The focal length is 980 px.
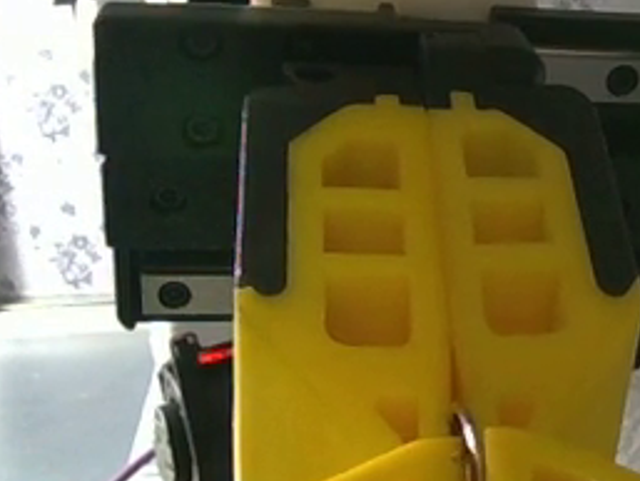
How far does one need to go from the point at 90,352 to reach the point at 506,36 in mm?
660

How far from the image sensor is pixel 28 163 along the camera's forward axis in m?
0.80

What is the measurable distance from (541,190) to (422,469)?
0.06 metres

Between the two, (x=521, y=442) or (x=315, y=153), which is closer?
(x=521, y=442)

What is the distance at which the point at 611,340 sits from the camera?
116 millimetres

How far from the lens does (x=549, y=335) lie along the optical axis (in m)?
0.12

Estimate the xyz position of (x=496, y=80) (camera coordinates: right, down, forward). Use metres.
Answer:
(0.027, -0.024, 0.146)

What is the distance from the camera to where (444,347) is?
11.4 centimetres

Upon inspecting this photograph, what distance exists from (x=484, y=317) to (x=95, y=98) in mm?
75

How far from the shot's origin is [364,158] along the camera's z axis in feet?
0.45

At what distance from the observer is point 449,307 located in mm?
118

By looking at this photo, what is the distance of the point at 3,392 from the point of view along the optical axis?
737mm

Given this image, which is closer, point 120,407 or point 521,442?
point 521,442

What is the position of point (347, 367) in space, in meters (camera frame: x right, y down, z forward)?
(0.003, 0.014, 0.113)

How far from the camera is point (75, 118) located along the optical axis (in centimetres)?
78.6

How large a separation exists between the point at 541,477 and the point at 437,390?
0.092 ft

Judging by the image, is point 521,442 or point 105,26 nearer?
point 521,442

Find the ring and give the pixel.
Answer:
(474, 442)
